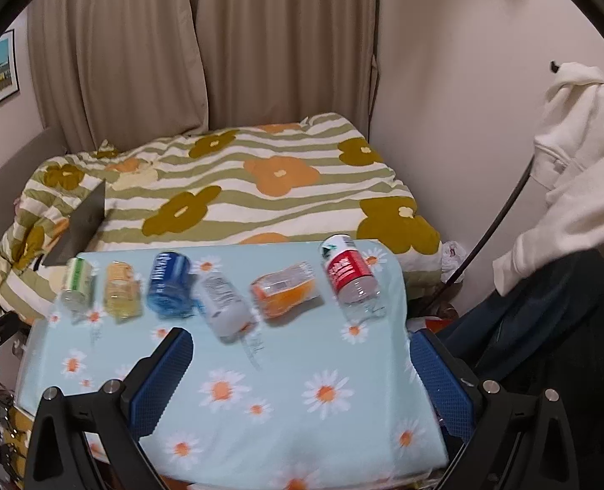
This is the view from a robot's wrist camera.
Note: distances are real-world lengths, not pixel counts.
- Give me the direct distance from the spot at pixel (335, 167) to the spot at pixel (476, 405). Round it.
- 40 in.
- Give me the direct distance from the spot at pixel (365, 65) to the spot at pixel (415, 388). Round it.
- 60 in.
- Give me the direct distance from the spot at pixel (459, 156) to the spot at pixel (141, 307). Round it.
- 39 in.
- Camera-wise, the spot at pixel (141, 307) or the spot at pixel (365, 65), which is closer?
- The spot at pixel (141, 307).
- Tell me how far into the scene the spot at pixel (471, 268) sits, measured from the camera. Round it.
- 29 in.
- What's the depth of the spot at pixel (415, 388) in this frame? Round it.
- 10 in.
